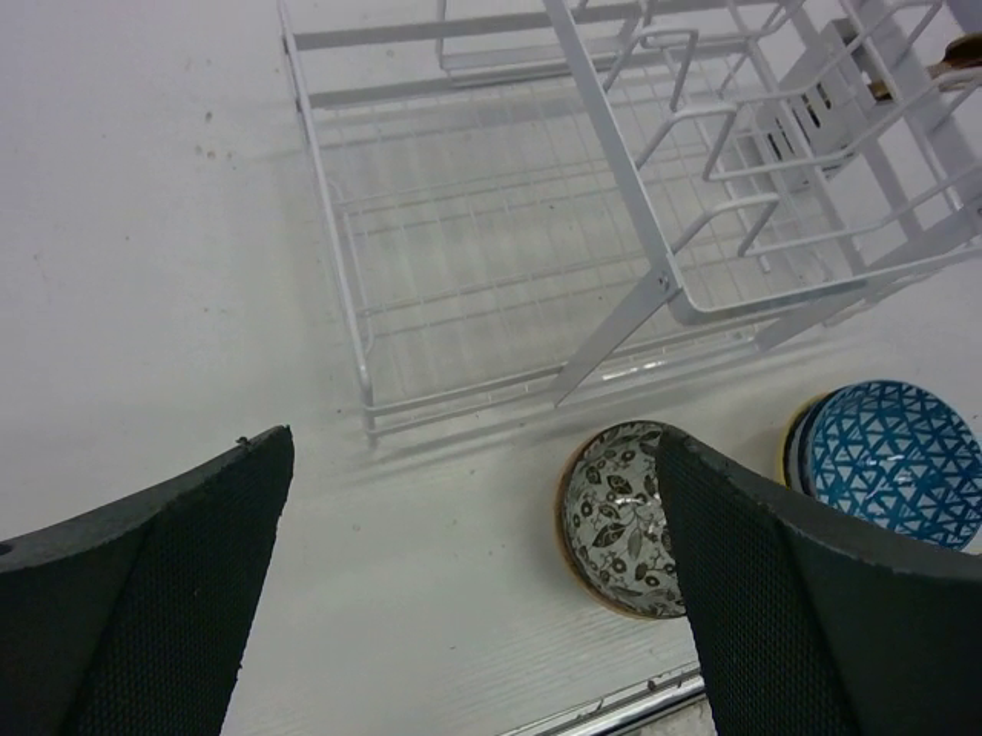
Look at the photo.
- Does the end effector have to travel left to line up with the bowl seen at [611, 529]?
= Nope.
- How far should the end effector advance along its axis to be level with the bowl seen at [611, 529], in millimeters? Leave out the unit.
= 107
